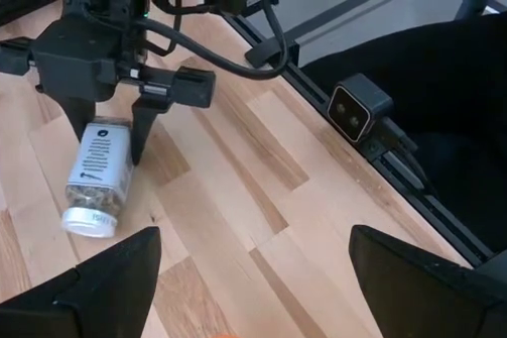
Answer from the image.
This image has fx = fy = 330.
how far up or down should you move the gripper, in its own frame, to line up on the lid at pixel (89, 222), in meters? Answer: down: 0.066
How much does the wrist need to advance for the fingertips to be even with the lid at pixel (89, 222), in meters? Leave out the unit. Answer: 0.145
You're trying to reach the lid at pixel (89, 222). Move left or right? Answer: left
